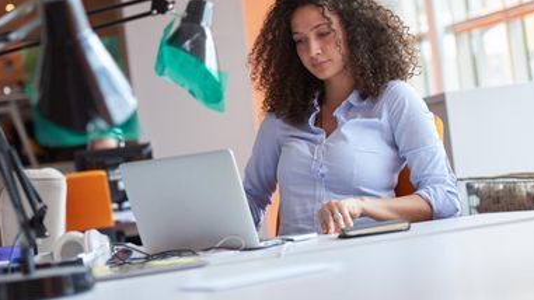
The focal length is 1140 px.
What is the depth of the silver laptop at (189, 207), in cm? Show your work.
Opposite edges: (133, 213), (246, 197)
Actual span ~ 25.9 cm
Apparent span = sqrt((246 - 133)**2 + (213 - 197)**2) = 114 px
Distance = focal length * actual span / apparent span = 1140 * 25.9 / 114 = 259.0 cm
